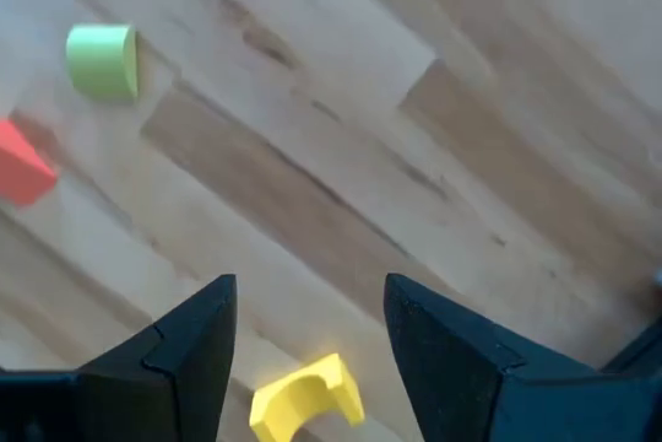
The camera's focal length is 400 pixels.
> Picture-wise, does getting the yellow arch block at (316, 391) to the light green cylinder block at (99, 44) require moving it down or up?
up
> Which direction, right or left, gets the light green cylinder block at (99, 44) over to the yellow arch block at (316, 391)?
right
